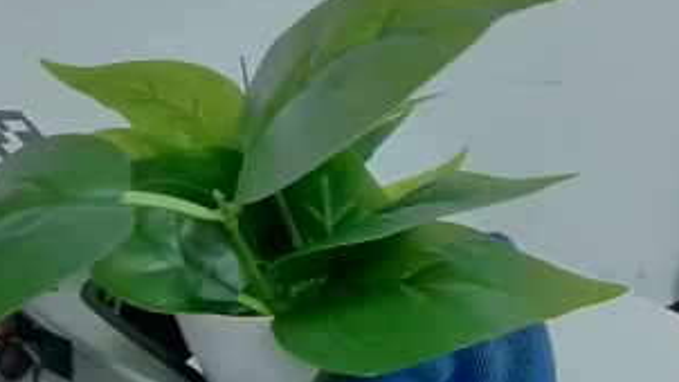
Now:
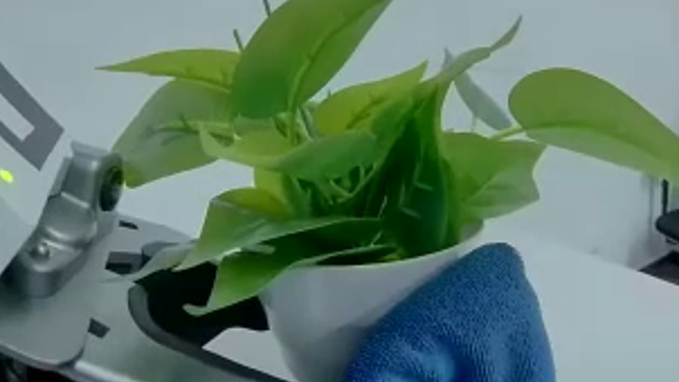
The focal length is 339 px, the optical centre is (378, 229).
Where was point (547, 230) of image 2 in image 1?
[590, 249]
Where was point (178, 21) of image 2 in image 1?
[215, 32]
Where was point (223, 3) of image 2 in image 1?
[259, 14]
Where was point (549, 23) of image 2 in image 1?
[595, 33]
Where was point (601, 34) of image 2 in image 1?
[650, 45]
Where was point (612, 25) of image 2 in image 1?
[662, 36]
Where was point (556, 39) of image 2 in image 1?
[602, 50]
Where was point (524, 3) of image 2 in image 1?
[569, 12]
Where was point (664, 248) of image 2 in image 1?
out of view
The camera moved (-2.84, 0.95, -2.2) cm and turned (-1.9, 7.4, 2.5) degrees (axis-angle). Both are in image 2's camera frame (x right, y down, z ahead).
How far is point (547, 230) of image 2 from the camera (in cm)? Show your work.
In image 1: (590, 249)
Lens distortion: too large to triangulate
Depth by eye ≈ 121.4 cm
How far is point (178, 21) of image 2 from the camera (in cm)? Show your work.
In image 1: (215, 32)
Lens distortion: too large to triangulate
Depth by eye ≈ 59.7 cm
